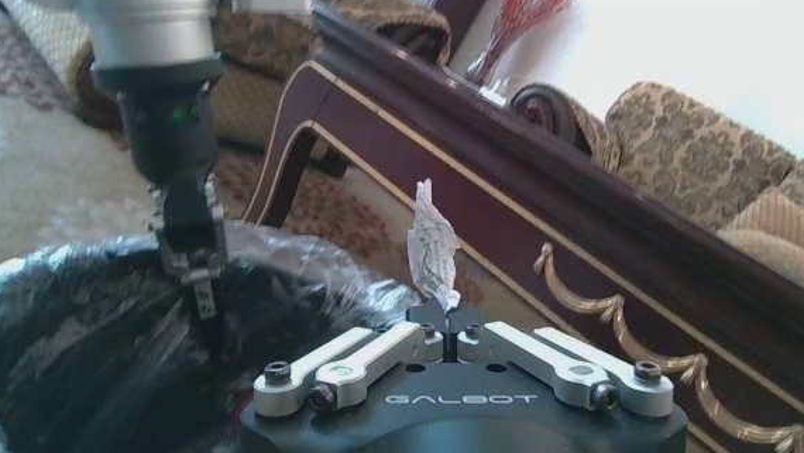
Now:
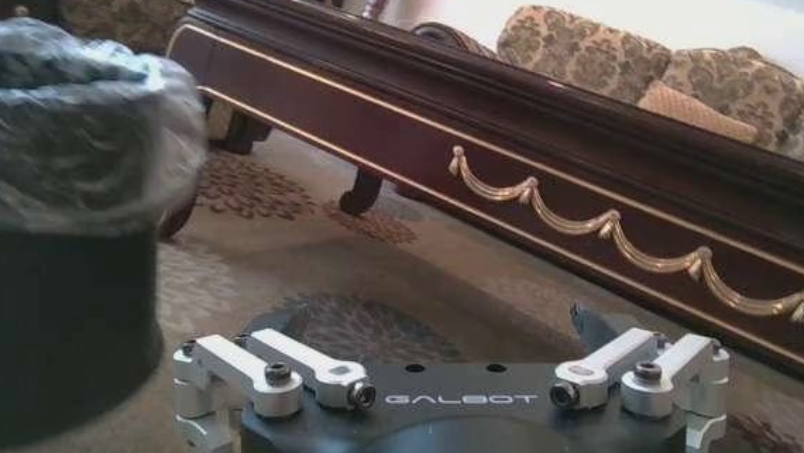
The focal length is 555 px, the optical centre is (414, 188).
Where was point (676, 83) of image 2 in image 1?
[794, 194]
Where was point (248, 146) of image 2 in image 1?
[342, 169]
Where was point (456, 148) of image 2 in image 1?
[545, 246]
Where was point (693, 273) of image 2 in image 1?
[781, 451]
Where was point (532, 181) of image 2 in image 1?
[617, 300]
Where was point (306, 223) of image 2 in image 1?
[379, 262]
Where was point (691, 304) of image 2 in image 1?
out of view
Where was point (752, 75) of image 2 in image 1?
out of view
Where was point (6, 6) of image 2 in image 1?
hidden
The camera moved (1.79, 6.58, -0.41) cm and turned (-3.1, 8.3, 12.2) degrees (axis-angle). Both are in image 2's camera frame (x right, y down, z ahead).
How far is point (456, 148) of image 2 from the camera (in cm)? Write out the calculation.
Same point in image 1: (545, 246)
Lens distortion: small
Without the rotation = (545, 246) rotated by (3.1, -8.3, -12.2) degrees = (468, 195)
Parallax in y = 195 − 148 = 47 px
Pixels from centre = 195 − 188 = 7 px
Depth = (focal length × move down − pixels from centre × move ahead) / parallax = (555 × 6.58 − 7 × (-0.41)) / 47 = (3651.9 − (-2.87)) / 47 = 3654.77 / 47 = 77.8 cm
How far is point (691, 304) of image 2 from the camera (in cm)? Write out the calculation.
Same point in image 1: out of view, so can't triangulate
Estimated depth ≈ 64.9 cm
